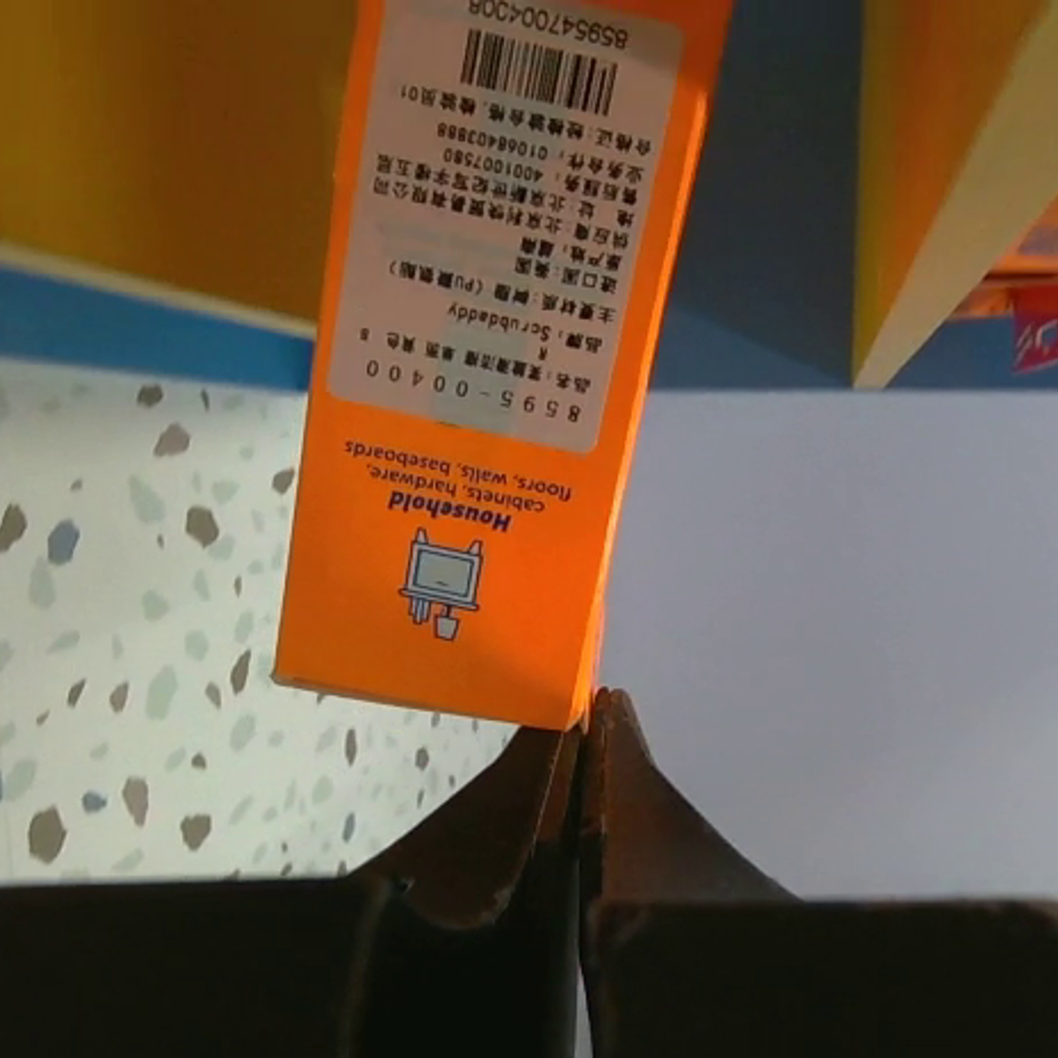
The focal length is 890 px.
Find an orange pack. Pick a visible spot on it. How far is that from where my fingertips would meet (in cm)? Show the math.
Where the fingertips would meet: pixel (587, 701), depth: about 14.8 cm
Orange pack: pixel (518, 142), depth: about 9.4 cm
Forward = object depth - fingertip depth = 9.4 - 14.8 = -5.4 cm
Right of the fingertips: about -0.4 cm
Down from the fingertips: about -6.8 cm
Total distance = sqrt(forward^2 + right^2 + down^2) = sqrt((-5.4)^2 + (-0.4)^2 + (-6.8)^2) = 8.7 cm
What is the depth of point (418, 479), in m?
0.102
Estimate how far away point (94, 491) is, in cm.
31.2
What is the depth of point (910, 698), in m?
0.753
